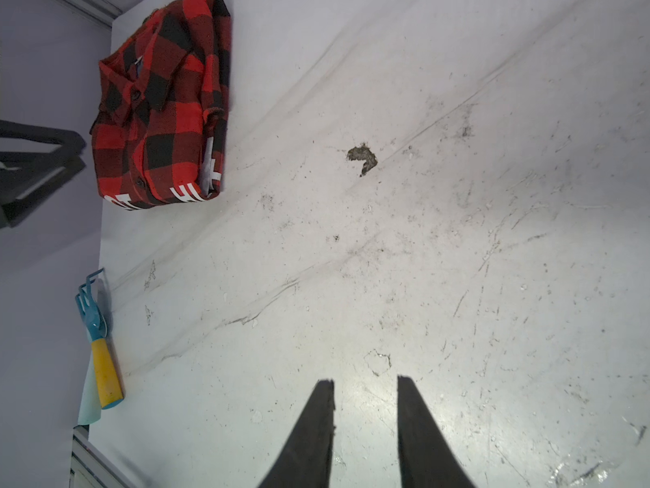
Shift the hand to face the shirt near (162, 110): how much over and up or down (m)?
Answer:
left: 0.24 m, then up: 0.07 m
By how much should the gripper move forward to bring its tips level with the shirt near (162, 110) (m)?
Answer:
0.30 m
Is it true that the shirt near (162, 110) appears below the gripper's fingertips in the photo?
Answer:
no
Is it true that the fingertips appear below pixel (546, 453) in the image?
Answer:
no
